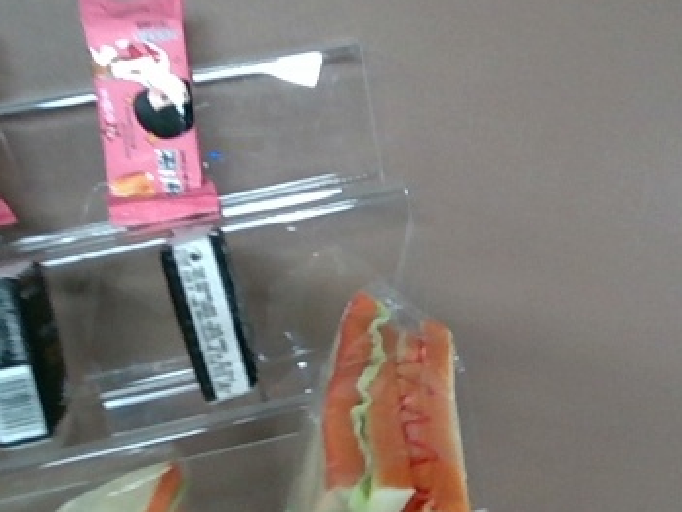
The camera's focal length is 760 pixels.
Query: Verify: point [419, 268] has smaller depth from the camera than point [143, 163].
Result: no
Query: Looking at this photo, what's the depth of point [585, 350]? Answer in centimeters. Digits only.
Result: 51.6
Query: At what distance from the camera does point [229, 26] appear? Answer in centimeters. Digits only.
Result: 45.8
